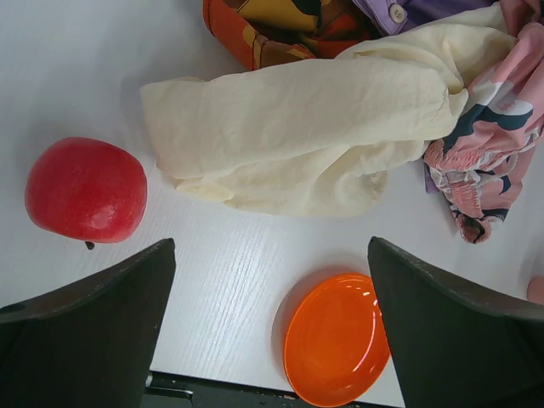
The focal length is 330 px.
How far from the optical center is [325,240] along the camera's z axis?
1.222ft

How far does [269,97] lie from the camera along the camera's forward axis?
0.714ft

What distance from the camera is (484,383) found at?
0.226ft

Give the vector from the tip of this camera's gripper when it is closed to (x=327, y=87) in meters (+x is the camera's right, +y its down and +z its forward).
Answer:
(0.035, -0.092, 0.057)

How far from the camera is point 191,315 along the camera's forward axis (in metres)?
0.315

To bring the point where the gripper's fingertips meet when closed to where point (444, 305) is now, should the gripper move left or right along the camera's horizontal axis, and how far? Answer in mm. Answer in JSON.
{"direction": "right", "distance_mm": 44}

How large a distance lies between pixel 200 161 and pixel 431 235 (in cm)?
33.6

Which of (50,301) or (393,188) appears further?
(393,188)

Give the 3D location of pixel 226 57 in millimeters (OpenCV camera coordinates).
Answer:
(-45, -140, 310)

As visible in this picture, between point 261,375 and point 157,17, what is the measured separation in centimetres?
35.8

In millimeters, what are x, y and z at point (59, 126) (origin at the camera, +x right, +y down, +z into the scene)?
(-170, -64, 260)

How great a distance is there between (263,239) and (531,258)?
0.478 metres

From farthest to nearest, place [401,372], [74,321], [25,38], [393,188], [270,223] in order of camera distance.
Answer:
[393,188]
[270,223]
[25,38]
[401,372]
[74,321]

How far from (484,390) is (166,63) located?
30.8cm

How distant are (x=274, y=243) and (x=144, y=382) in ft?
0.782

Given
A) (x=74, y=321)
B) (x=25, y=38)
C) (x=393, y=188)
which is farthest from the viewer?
(x=393, y=188)

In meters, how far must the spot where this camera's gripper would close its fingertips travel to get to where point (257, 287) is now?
0.204

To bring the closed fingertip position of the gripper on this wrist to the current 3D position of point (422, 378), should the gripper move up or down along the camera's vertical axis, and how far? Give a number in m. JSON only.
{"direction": "down", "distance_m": 0.033}

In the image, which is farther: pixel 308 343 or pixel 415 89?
pixel 308 343

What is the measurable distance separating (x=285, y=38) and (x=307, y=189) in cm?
13.8

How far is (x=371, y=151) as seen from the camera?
263 millimetres

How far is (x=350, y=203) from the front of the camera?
1.100ft

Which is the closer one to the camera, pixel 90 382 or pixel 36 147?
pixel 90 382

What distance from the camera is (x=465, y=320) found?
0.074m

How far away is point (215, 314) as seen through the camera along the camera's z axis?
1.064 ft

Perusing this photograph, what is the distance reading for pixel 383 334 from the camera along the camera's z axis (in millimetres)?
405

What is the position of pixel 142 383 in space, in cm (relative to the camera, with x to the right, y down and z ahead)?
(-4.5, 6.0, 11.2)
